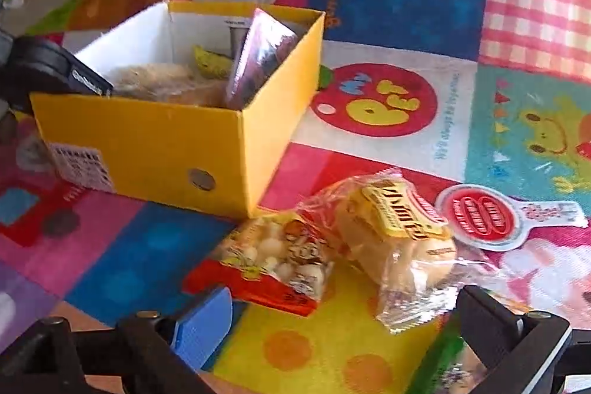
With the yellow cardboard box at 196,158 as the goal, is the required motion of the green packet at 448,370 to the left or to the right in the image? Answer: Left
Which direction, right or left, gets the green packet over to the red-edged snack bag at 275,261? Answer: Left
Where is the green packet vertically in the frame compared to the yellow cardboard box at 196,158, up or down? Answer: Down
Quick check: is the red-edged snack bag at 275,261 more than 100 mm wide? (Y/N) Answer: N
